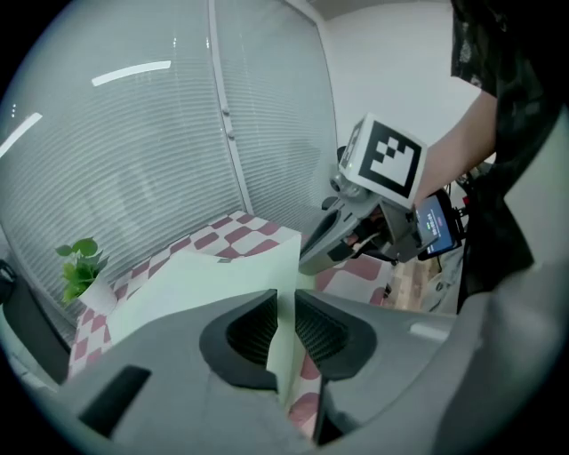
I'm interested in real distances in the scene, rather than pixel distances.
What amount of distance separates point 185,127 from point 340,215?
60.9 cm

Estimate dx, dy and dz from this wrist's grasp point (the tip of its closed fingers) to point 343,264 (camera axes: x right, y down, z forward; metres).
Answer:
(0.109, 0.025, 0.143)

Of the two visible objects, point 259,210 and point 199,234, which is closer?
point 199,234

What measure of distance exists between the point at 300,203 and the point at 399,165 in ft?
2.99

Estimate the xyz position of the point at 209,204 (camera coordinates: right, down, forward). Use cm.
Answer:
(-32.9, -9.0, 53.0)

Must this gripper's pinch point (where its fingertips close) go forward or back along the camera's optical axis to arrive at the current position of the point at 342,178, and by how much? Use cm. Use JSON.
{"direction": "forward", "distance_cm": 4.0}

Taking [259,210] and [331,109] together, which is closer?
[259,210]

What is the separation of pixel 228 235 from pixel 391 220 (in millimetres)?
423

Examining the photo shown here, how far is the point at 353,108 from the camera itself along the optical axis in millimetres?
971

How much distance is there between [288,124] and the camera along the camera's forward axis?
0.72 m

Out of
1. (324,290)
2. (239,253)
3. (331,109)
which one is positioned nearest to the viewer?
(324,290)

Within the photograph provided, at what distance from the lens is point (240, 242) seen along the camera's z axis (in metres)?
0.38

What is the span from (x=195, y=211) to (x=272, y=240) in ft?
1.24

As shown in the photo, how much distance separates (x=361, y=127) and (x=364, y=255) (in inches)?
9.68

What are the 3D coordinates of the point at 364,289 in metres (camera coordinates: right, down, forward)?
(0.134, 0.109, 0.198)

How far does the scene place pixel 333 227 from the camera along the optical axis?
151 mm

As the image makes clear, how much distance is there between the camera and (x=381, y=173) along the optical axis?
9.5 centimetres

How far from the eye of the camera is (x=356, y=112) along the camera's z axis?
978 millimetres

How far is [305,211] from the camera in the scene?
3.512 feet

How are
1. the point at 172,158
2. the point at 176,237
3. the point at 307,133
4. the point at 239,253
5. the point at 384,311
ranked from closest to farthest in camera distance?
the point at 384,311 < the point at 239,253 < the point at 172,158 < the point at 176,237 < the point at 307,133

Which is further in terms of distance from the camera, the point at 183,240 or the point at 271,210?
the point at 271,210

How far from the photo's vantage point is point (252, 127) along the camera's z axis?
563 millimetres

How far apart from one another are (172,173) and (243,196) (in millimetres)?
321

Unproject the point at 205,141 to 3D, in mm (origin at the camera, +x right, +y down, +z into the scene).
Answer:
(-322, -340, 442)

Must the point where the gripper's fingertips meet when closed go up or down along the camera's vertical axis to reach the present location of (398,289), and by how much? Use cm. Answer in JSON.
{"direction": "down", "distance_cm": 58.1}

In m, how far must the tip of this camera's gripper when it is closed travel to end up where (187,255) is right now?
0.27

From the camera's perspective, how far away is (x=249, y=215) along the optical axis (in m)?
0.52
